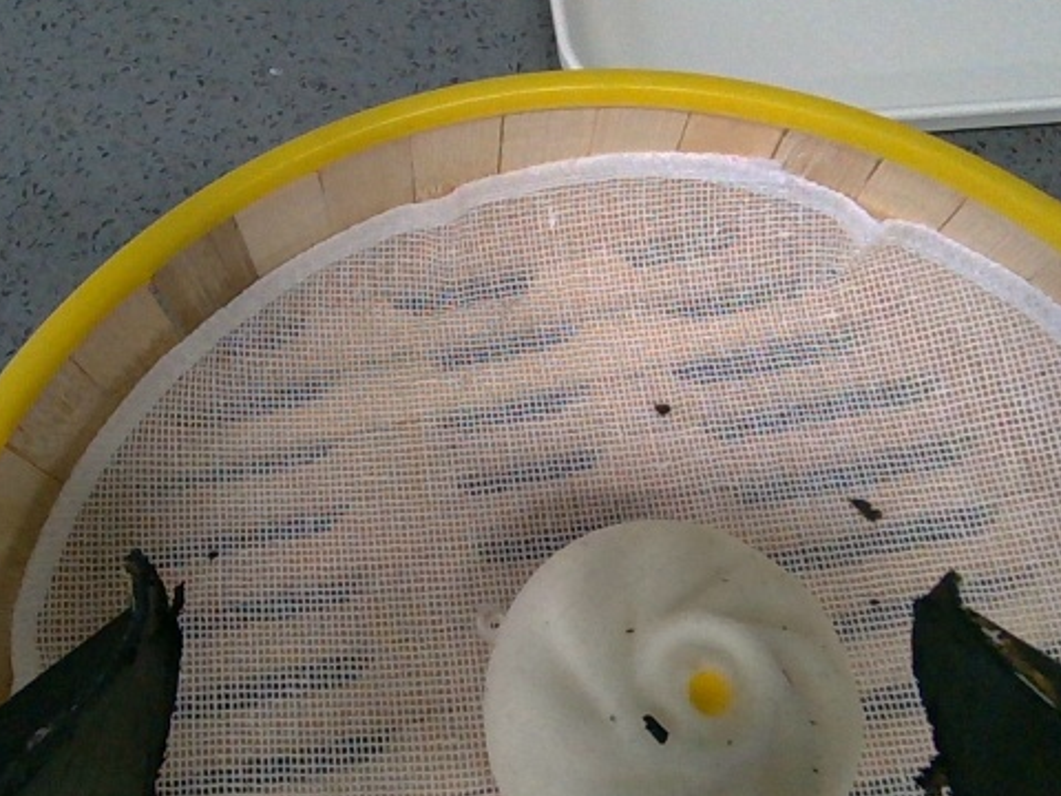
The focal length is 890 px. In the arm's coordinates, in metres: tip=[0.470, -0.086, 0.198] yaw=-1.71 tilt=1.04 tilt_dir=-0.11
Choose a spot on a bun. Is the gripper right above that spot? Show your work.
Bun: pixel (670, 717)
Going straight down, the gripper lands at: (524, 682)
Gap right in the picture ≈ 0.018 m
Gap up in the picture ≈ -0.006 m
Picture right, in the arm's axes = (cos(yaw), sin(yaw)) = (cos(-1.71), sin(-1.71)) = (-0.139, -0.990)
Picture up, in the arm's axes = (-sin(yaw), cos(yaw)) = (0.990, -0.139)
Move = gap right * picture right + gap up * picture up = 0.018 * (-0.139, -0.990) + (-0.006) * (0.990, -0.139) = (-0.008, -0.017) m
Goal = tip + move = (0.470, -0.086) + (-0.008, -0.017) = (0.462, -0.103) m
Length of the move = sqrt((-0.008)^2 + (-0.017)^2) = 0.019 m
Lined up (within 0.02 m)? 0.019 < 0.02, so yes
